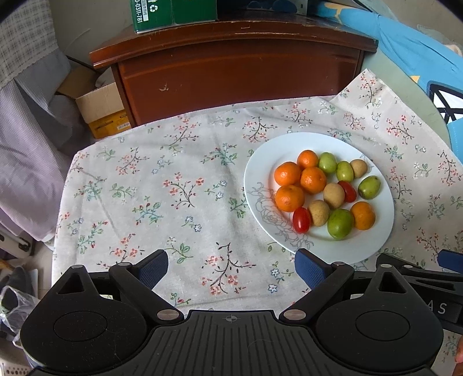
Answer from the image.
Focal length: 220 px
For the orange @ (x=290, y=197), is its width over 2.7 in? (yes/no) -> no
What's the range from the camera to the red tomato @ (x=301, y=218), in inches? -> around 8.5 in
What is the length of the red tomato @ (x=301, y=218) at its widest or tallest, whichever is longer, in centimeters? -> around 2.8 cm
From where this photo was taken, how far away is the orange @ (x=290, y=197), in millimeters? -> around 229 mm
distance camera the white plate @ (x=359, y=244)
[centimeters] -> around 21.0 cm
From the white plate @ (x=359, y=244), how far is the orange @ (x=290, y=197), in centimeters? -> around 9.8 cm
